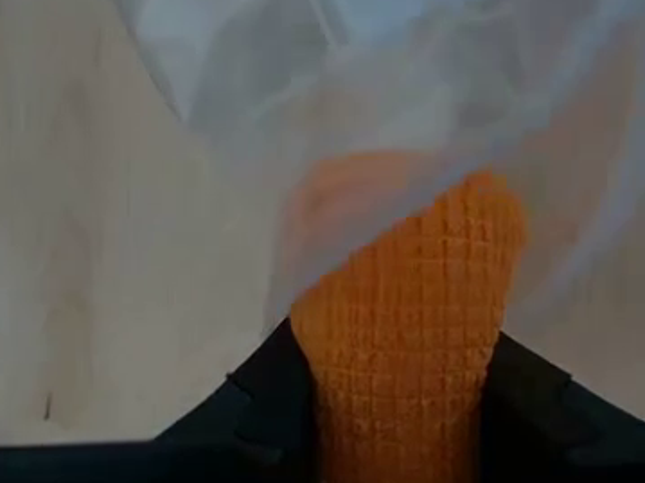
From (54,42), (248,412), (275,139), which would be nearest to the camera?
(248,412)

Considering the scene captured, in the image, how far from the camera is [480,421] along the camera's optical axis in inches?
3.10

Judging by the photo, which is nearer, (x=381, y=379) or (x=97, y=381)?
(x=381, y=379)

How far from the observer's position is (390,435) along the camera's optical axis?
0.076 meters

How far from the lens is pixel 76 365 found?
0.228m

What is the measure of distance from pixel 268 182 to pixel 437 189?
11.8 cm

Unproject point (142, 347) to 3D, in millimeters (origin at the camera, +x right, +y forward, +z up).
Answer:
(-66, 216, -39)

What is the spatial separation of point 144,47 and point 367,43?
8.1 cm

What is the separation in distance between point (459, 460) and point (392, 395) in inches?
0.50

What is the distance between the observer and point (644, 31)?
149 mm

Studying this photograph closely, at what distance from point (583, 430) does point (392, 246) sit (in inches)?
1.21

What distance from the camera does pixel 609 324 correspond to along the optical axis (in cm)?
15.9

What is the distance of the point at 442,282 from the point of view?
7.7 centimetres

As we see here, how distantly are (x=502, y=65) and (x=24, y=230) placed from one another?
0.188m

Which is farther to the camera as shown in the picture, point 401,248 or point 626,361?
point 626,361

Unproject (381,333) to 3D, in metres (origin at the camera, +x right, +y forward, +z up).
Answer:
(0.008, 0.076, -0.012)

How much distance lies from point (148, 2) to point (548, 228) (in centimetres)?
15.2

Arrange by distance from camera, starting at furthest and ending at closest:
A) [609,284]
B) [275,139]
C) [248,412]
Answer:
[275,139], [609,284], [248,412]

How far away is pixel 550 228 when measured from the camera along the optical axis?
162 mm

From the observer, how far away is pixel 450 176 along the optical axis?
0.079 metres

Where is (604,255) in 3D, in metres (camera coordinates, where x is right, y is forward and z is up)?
(0.077, 0.158, -0.004)

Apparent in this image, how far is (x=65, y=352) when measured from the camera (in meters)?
0.229

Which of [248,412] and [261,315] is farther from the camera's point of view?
[261,315]
